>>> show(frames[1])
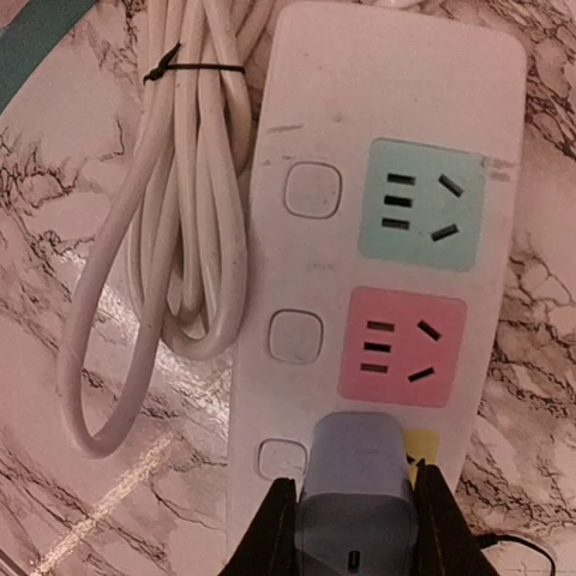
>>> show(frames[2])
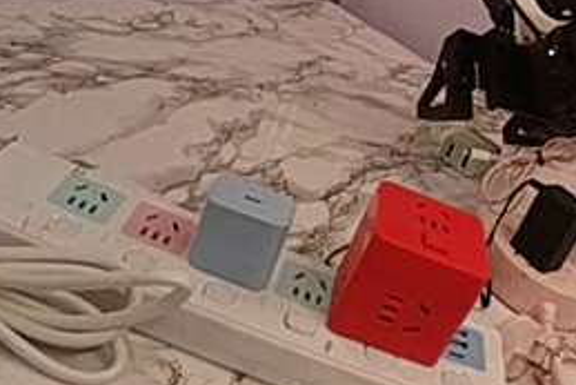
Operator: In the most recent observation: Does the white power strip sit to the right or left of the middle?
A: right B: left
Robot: B
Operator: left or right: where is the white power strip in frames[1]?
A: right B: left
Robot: A
